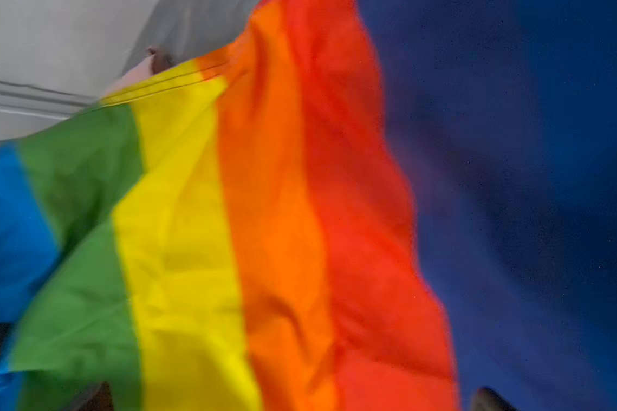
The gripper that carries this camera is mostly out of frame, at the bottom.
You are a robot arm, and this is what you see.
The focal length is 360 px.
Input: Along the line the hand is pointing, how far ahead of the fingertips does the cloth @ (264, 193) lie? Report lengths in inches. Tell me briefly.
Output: 5.6 in forward.
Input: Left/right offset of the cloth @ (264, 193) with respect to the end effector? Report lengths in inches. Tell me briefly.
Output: Approximately 0.6 in left.
